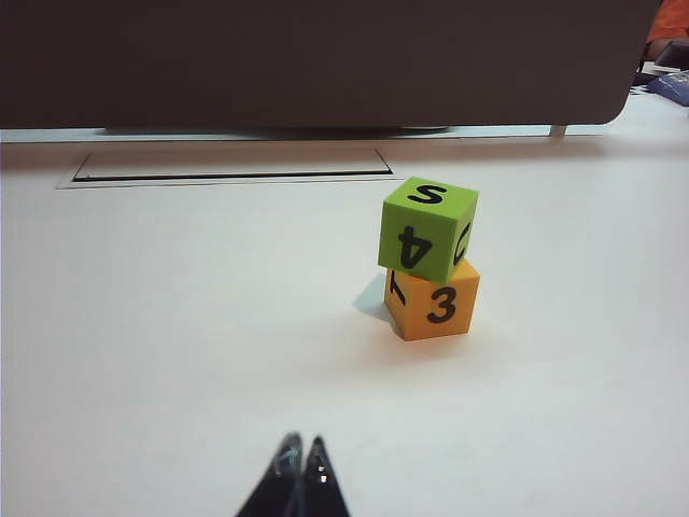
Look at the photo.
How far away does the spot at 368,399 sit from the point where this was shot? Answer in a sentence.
Looking through the camera, the spot at 368,399 is about 0.304 m away.
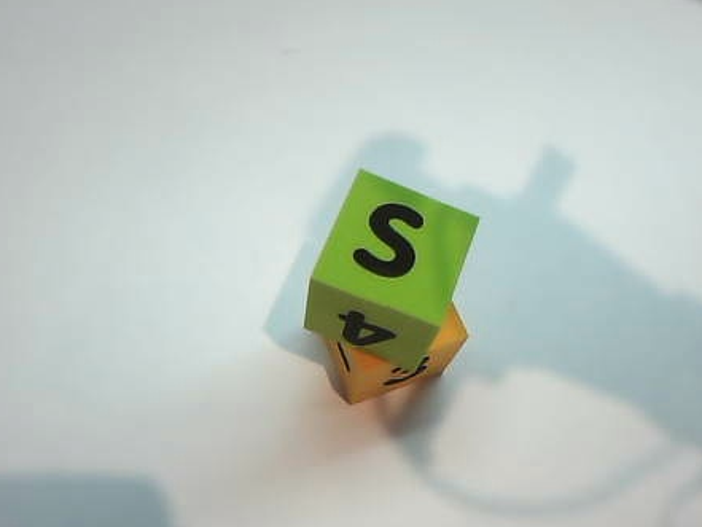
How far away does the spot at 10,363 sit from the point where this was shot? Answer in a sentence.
Looking through the camera, the spot at 10,363 is about 0.336 m away.
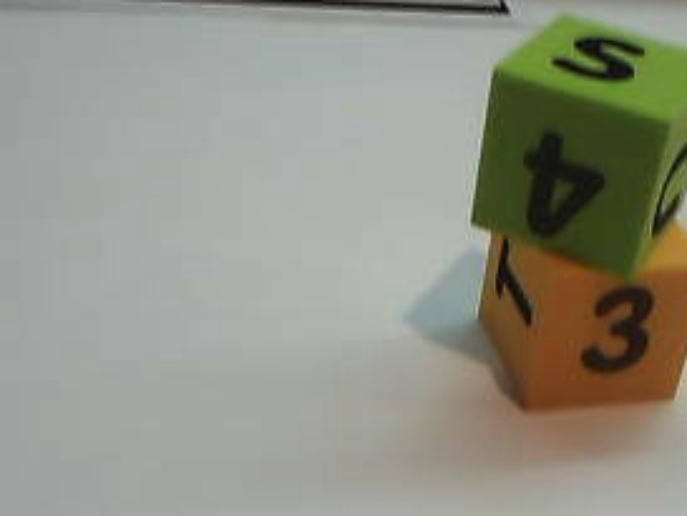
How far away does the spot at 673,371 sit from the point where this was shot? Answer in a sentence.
Looking through the camera, the spot at 673,371 is about 0.342 m away.
